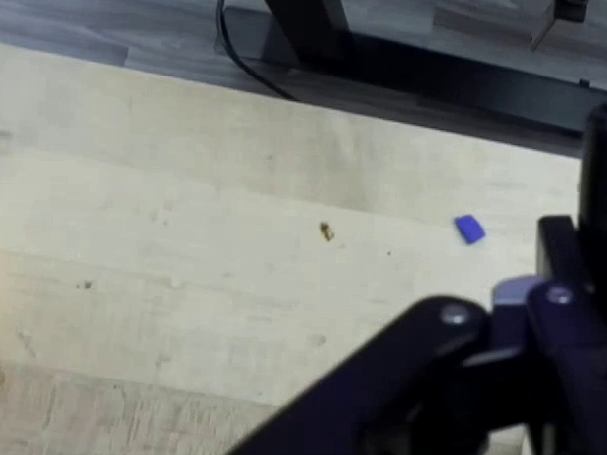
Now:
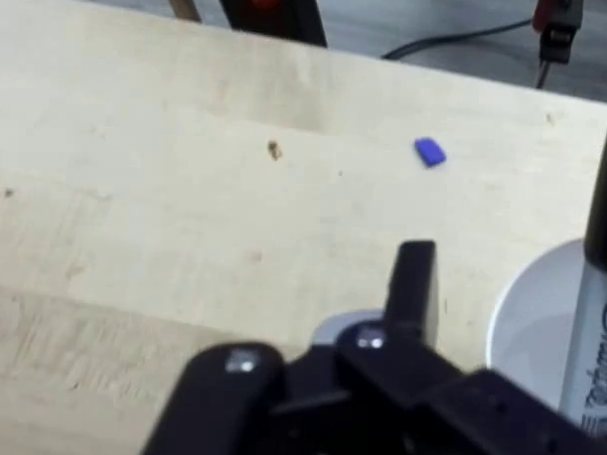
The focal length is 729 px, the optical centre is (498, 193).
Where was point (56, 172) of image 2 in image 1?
[126, 262]
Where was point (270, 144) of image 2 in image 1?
[322, 225]
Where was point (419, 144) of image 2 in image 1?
[459, 221]
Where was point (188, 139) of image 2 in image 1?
[244, 223]
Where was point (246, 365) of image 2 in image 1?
on the gripper
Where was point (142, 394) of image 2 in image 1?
out of view
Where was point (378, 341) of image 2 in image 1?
on the gripper
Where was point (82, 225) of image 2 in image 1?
[162, 314]
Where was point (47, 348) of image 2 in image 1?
[153, 429]
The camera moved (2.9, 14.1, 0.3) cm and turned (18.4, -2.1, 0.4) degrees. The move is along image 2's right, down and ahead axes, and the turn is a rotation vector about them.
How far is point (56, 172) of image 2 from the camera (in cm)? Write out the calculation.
In image 1: (126, 262)
Lens distortion: small
With the camera's turn undone = (126, 262) rotated by (-18.4, 2.1, -0.4) degrees = (130, 514)
Shift in y = 514 - 172 = 342 px
Pixels from centre = 514 - 193 = 321 px
Depth = (focal length * move down - pixels from centre * move ahead) / shift = (729 * 14.1 - 321 * 0.3) / 342 = (10278.9 - 96.3) / 342 = 10182.6 / 342 = 29.8 cm
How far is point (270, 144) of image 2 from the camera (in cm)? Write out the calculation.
In image 1: (322, 225)
Lens distortion: small
With the camera's turn undone = (322, 225) rotated by (-18.4, 2.1, -0.4) degrees = (340, 471)
Shift in y = 471 - 144 = 327 px
Pixels from centre = 471 - 193 = 278 px
Depth = (focal length * move down - pixels from centre * move ahead) / shift = (729 * 14.1 - 278 * 0.3) / 327 = (10278.9 - 83.4) / 327 = 10195.5 / 327 = 31.2 cm
